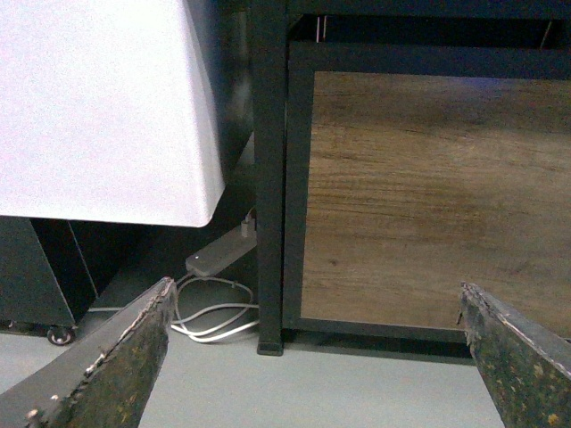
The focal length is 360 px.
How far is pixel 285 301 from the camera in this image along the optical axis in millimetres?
596

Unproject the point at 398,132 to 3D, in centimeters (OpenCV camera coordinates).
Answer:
(13.0, -9.7, 40.5)

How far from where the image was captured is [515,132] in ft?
1.284

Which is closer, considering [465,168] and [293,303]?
[465,168]

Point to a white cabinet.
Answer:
(99, 107)

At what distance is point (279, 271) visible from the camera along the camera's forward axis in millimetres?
552

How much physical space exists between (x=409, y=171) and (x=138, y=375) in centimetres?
40.6

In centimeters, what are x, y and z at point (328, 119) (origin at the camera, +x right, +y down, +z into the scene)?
(5.0, -11.2, 40.5)

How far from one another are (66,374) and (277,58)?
0.360 metres

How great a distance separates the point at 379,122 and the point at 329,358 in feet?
1.543

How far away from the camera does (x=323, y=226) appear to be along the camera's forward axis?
0.490m

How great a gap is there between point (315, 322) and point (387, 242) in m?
0.217

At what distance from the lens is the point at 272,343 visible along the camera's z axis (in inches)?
26.78

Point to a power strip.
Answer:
(216, 257)

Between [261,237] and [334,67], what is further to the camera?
[261,237]

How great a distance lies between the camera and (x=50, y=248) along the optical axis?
2.001 ft

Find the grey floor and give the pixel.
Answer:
(339, 384)

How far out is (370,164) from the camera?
16.93 inches

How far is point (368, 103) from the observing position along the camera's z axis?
1.283 ft

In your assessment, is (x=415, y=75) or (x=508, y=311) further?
(x=415, y=75)
